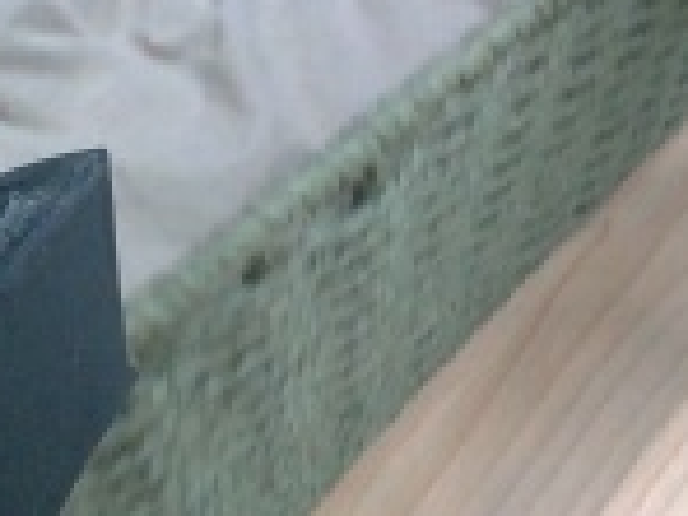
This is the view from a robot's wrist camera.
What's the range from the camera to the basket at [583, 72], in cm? 22.3 cm
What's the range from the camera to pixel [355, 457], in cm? 25.3 cm
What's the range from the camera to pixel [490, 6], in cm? 34.7 cm
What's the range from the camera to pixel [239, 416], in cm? 17.7 cm
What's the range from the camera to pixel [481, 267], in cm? 24.8 cm
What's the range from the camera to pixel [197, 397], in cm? 16.0 cm
